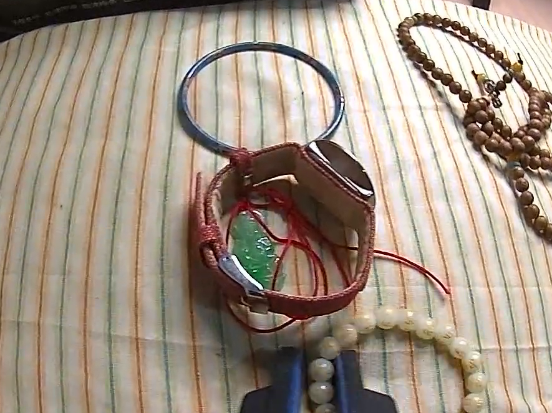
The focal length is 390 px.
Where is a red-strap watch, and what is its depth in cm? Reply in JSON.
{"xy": [322, 167], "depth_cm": 12.4}
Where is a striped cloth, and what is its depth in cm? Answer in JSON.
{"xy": [18, 318], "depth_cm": 10.3}
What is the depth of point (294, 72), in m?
0.160
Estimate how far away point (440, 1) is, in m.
0.206
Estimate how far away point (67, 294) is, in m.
0.111
